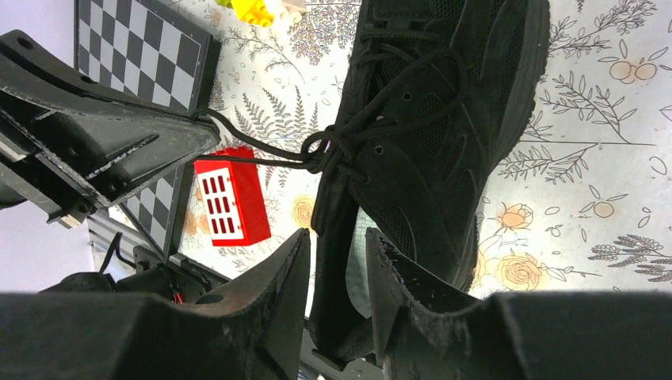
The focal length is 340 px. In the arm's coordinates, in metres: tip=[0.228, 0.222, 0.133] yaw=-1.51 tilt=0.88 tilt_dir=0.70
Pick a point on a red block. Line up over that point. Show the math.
Red block: pixel (227, 180)
Spot straight below the gripper: (373, 219)
Offset right in the picture ≈ -0.204 m
Offset up in the picture ≈ -0.009 m, after correcting for the viewing angle (in raw pixels, the point is above the landing spot)
Picture right, in the arm's axes = (cos(yaw), sin(yaw)) = (cos(-1.51), sin(-1.51)) = (0.061, -0.998)
Picture up, in the arm's axes = (-sin(yaw), cos(yaw)) = (0.998, 0.061)
Move = offset right × picture right + offset up × picture up = -0.204 × (0.061, -0.998) + (-0.009) × (0.998, 0.061) = (-0.021, 0.203) m
Goal = tip + move = (0.228, 0.222) + (-0.021, 0.203) = (0.207, 0.425) m
Length of the move = √((-0.021)² + 0.203²) = 0.204 m
Lined up already (within 0.02 m)? 0.204 ≥ 0.02, so no
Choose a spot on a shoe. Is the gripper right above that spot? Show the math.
Shoe: pixel (448, 61)
Spot straight below the gripper: (373, 219)
Offset right in the picture ≈ 0.024 m
Offset up in the picture ≈ 0.078 m
Picture right, in the arm's axes = (cos(yaw), sin(yaw)) = (cos(-1.51), sin(-1.51)) = (0.061, -0.998)
Picture up, in the arm's axes = (-sin(yaw), cos(yaw)) = (0.998, 0.061)
Move = offset right × picture right + offset up × picture up = 0.024 × (0.061, -0.998) + 0.078 × (0.998, 0.061) = (0.079, -0.019) m
Goal = tip + move = (0.228, 0.222) + (0.079, -0.019) = (0.307, 0.203) m
Length of the move = √(0.079² + (-0.019)²) = 0.081 m
Lined up (within 0.02 m)? 0.081 ≥ 0.02, so no
